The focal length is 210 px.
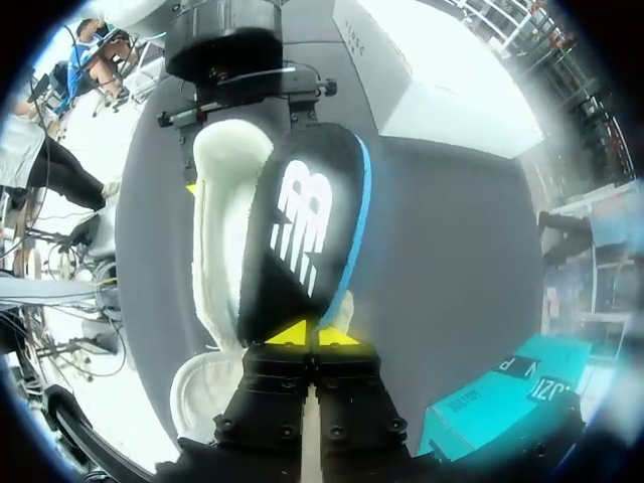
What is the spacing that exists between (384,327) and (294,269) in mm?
150

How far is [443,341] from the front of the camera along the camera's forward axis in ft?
0.67

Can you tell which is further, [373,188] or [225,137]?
[373,188]

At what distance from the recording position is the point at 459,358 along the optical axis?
20.3 cm

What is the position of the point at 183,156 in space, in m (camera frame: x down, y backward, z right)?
(-0.072, -0.142, -0.110)

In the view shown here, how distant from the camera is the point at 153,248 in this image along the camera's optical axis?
0.20 m

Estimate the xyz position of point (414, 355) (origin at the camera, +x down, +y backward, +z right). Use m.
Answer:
(0.130, -0.201, 0.114)

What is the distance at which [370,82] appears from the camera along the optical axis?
21.3 cm

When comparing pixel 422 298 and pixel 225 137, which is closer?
pixel 225 137

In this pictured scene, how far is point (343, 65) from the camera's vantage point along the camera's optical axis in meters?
0.24

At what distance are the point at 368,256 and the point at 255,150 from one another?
149mm

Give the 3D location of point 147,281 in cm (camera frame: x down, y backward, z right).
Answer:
(4.6, -19.3, -20.1)

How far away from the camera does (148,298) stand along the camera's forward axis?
19.1 cm

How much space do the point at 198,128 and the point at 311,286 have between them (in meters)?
0.15

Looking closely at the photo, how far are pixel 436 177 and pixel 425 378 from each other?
0.829 ft

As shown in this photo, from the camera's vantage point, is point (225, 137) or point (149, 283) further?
point (149, 283)

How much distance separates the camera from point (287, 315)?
0.357ft

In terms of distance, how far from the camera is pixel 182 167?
21.1 cm

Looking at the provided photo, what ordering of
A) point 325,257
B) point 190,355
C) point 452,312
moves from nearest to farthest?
point 325,257 < point 190,355 < point 452,312

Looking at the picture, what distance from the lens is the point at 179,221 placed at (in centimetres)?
20.3

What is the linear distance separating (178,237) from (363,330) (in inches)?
8.79

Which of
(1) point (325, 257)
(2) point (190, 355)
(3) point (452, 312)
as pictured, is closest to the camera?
(1) point (325, 257)
